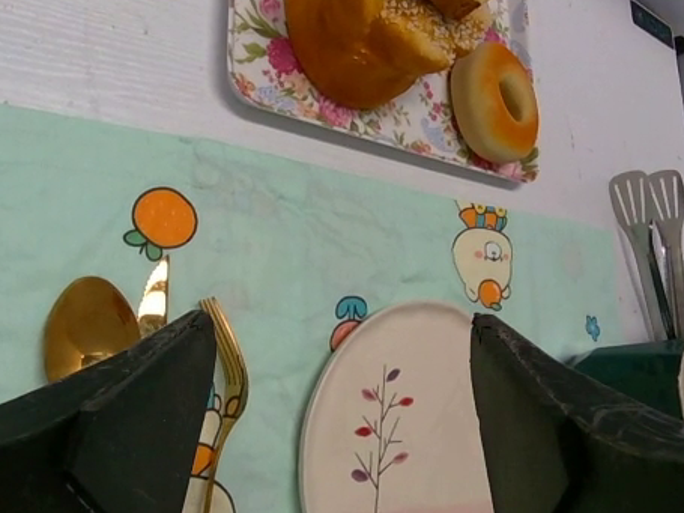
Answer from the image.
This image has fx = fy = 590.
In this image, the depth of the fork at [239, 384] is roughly 0.32 metres.
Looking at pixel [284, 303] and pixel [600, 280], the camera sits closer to pixel [284, 303].
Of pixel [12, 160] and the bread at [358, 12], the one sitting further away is the bread at [358, 12].
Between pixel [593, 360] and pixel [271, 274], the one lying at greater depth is pixel [593, 360].
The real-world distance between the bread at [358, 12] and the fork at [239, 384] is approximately 0.22 metres.
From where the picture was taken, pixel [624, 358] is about 0.46 metres away.
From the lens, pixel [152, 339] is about 0.12 metres away.
